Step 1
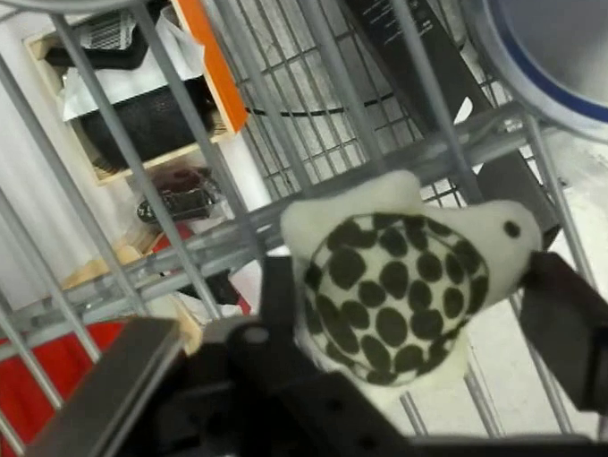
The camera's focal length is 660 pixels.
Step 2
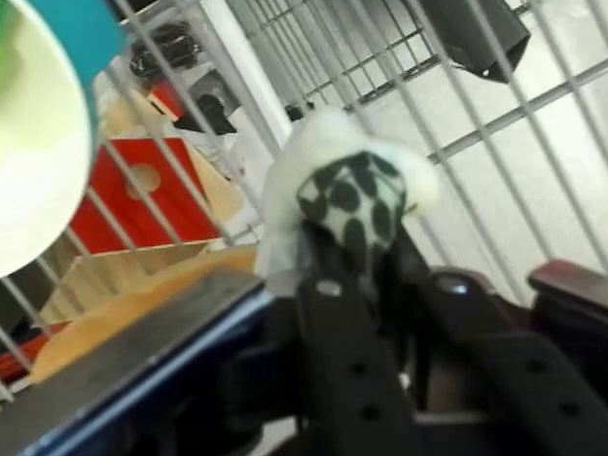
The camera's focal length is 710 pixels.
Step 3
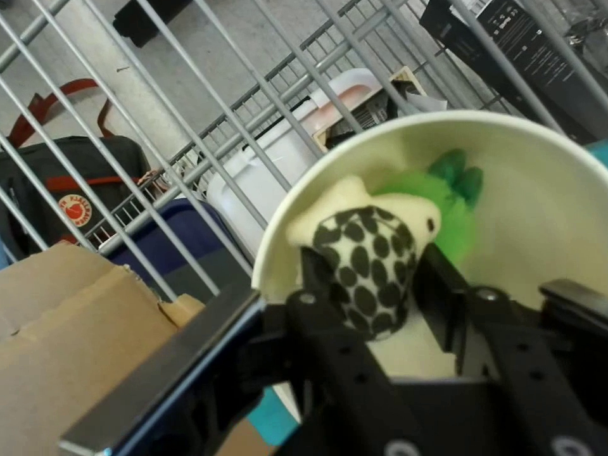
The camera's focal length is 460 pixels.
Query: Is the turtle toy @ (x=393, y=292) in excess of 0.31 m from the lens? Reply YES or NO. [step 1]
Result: NO
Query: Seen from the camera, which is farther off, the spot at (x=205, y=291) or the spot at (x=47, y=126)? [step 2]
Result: the spot at (x=47, y=126)
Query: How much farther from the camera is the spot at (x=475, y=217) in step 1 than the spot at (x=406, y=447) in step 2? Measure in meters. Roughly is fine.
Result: 0.08 m
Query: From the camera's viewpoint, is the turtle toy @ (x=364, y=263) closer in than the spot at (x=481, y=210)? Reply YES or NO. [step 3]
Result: YES
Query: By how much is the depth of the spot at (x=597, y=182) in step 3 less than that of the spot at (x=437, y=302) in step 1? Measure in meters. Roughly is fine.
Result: 0.02 m
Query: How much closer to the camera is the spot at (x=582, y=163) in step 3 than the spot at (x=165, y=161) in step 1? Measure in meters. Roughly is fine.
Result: 0.44 m
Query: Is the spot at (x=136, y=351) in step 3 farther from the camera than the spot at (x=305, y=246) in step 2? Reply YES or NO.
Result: YES
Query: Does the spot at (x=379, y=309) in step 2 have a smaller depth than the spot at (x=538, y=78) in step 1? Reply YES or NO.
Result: YES
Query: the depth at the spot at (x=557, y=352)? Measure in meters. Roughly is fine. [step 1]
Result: ~0.15 m
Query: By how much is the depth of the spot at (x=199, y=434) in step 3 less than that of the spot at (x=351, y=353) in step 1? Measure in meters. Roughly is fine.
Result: 0.07 m
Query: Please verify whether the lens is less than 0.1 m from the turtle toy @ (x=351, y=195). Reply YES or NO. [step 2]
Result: NO
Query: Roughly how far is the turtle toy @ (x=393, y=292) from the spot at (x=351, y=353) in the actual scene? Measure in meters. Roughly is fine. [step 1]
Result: ~0.02 m
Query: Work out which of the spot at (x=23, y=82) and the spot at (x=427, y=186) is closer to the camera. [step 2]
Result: the spot at (x=427, y=186)
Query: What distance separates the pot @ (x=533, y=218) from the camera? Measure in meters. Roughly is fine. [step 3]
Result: ~0.16 m
